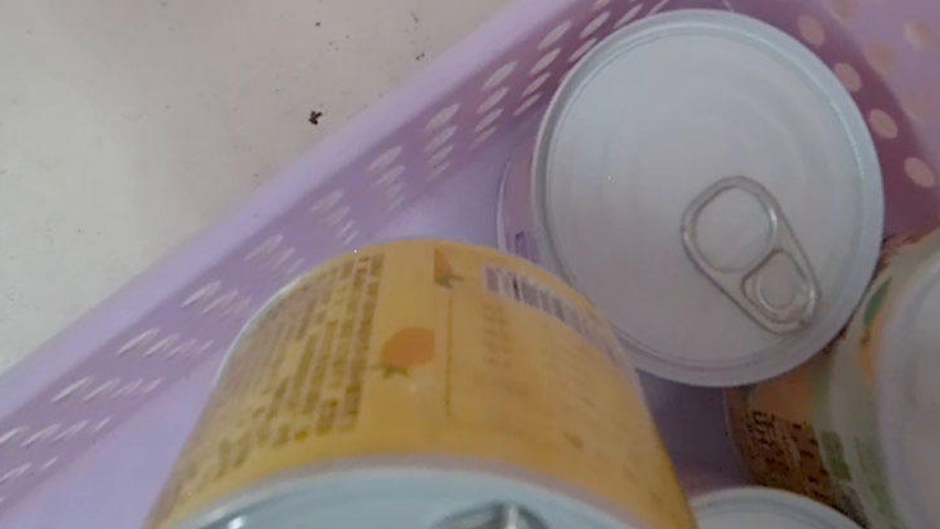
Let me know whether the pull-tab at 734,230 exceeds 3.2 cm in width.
nope

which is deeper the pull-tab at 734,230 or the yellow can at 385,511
Measured from the camera, the farther of the pull-tab at 734,230 and the yellow can at 385,511 is the pull-tab.

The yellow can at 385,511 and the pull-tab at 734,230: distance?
The 3D distance between the yellow can at 385,511 and the pull-tab at 734,230 comes to 11.9 cm.

